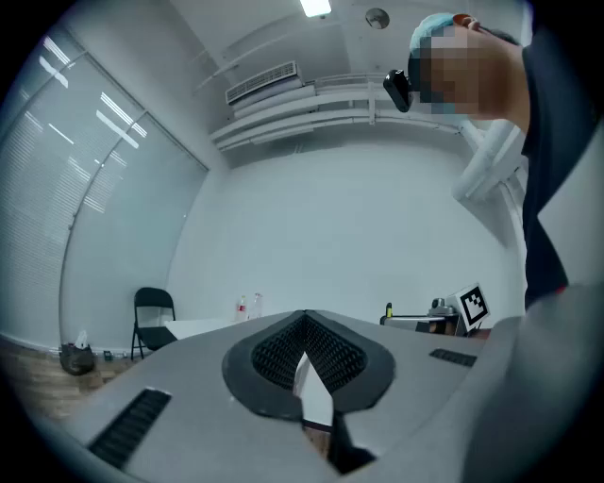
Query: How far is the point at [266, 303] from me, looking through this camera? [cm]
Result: Approximately 108.0 cm
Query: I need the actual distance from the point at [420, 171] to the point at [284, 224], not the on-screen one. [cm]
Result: Approximately 144.4 cm
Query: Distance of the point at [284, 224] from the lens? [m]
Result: Approximately 1.291 m
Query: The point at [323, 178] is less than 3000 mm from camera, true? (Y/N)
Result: Y
